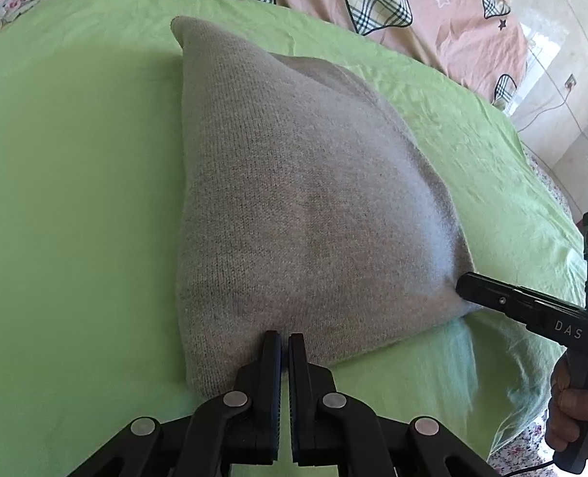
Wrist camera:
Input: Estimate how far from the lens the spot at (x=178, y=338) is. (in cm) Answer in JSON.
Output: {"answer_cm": 12.4}
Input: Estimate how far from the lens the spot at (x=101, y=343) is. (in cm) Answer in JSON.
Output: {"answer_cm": 10.8}
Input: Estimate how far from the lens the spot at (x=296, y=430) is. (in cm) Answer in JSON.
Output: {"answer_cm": 6.7}
